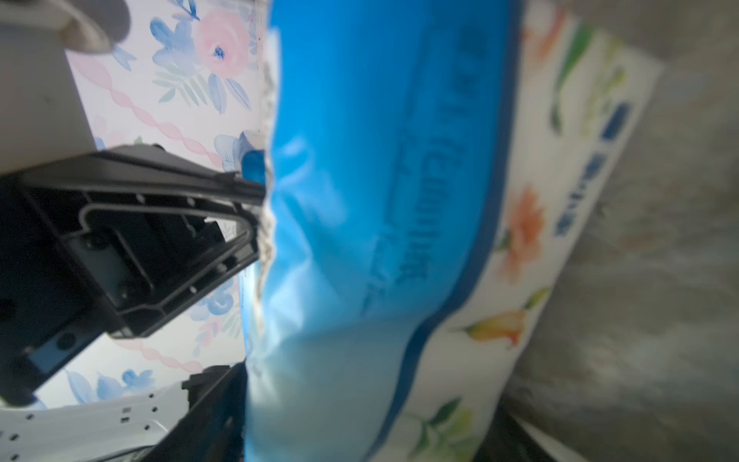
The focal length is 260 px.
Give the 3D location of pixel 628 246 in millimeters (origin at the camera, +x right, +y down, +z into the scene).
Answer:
(57, 3, 54)

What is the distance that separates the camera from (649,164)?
0.166 feet

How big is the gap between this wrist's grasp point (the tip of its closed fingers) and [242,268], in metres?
0.06

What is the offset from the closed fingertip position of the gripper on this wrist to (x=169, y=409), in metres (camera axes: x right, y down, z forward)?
(-0.255, 0.180, 0.264)

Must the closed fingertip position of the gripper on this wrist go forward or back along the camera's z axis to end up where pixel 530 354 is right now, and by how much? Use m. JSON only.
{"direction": "back", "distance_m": 0.023}

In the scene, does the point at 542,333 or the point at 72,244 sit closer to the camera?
the point at 542,333

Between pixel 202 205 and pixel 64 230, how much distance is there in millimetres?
46

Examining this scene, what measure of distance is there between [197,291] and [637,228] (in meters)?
0.14

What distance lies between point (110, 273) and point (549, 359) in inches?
5.87

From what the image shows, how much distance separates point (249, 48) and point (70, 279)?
0.73 metres

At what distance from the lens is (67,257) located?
0.10m

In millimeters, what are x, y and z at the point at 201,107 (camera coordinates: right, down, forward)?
(-367, -279, 630)

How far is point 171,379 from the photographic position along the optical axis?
2.156 ft

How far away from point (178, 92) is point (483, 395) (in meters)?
0.78

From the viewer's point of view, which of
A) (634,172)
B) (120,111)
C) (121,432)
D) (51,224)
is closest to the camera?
(634,172)

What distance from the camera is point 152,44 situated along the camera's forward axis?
1.901ft

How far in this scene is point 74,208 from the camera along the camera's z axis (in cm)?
8.9

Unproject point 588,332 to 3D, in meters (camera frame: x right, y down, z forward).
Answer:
(0.055, 0.022, 0.060)

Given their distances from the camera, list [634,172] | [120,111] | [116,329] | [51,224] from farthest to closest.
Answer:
1. [120,111]
2. [116,329]
3. [51,224]
4. [634,172]

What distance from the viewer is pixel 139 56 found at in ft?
1.88

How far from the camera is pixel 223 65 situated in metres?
0.64

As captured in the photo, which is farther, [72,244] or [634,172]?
[72,244]

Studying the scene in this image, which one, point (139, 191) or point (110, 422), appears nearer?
point (139, 191)

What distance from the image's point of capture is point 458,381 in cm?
5.8

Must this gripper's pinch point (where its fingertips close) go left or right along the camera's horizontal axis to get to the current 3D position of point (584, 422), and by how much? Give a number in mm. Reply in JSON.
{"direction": "right", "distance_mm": 55}

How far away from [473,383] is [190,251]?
0.12m

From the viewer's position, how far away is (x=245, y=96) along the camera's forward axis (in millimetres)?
667
